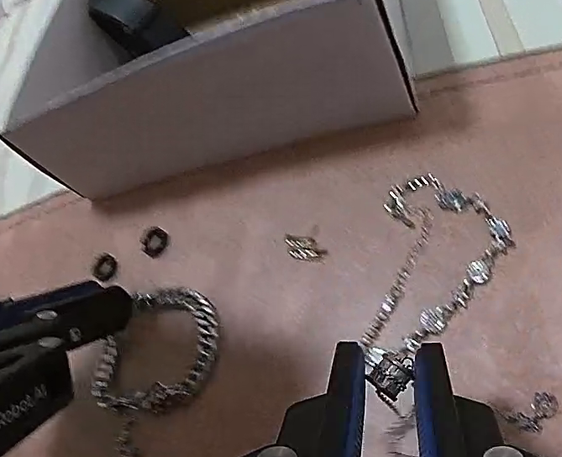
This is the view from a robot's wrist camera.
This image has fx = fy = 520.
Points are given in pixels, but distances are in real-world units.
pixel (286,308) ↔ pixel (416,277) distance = 0.051 m
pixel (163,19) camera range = 0.255 m
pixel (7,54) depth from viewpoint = 0.435 m
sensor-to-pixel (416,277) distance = 0.177 m
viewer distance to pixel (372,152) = 0.208 m
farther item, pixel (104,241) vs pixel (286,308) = Pixel (104,241)
